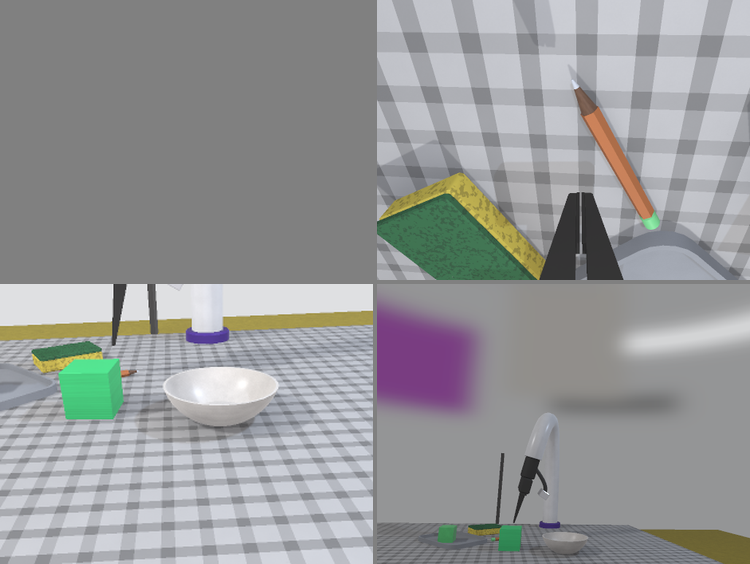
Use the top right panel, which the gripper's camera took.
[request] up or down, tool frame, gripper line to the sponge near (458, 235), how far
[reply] 2.2 in down
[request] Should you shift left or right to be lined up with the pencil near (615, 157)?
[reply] right
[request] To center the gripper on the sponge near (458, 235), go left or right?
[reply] left
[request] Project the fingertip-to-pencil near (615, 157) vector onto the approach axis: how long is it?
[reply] 1.6 in
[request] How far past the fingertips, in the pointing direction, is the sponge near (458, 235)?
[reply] 1.8 in
